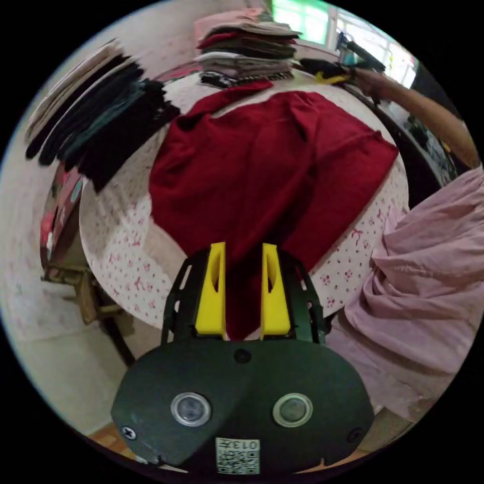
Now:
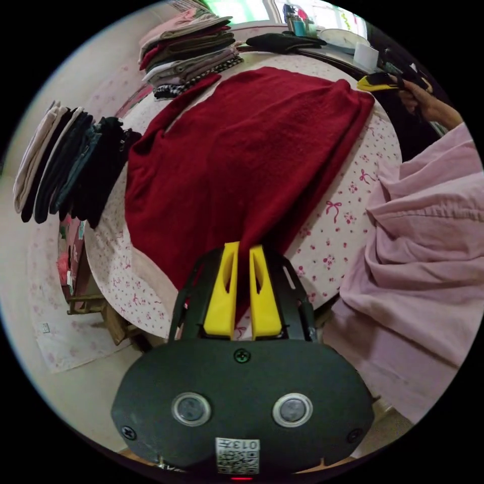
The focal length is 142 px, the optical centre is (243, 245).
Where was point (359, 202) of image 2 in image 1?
[374, 234]
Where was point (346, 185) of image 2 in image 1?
[367, 218]
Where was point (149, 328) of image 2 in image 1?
[151, 318]
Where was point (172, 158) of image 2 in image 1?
[219, 145]
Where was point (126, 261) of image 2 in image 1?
[135, 237]
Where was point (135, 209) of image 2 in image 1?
[165, 184]
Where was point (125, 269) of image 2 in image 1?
[131, 247]
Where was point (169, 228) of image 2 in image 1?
[207, 214]
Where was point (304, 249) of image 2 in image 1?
[332, 261]
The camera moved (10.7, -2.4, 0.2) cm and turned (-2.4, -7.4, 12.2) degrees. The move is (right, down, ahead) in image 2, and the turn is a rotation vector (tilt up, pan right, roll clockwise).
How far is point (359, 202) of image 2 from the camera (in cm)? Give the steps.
Match in image 1: (374, 234)
Lens distortion: too large to triangulate
Depth by eye ≈ 19.8 cm
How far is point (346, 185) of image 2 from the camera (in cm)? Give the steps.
Match in image 1: (367, 218)
Lens distortion: too large to triangulate
Depth by eye ≈ 20.6 cm
